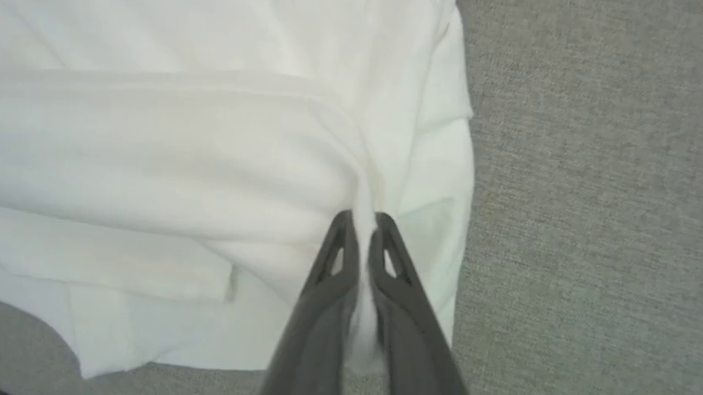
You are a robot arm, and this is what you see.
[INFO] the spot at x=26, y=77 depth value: 15 centimeters
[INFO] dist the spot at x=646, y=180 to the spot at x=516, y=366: 7 centimeters
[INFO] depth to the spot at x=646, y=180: 13 centimeters
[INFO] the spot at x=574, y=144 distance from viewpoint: 14 centimeters
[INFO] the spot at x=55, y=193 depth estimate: 14 centimeters
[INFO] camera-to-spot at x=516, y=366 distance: 14 centimeters
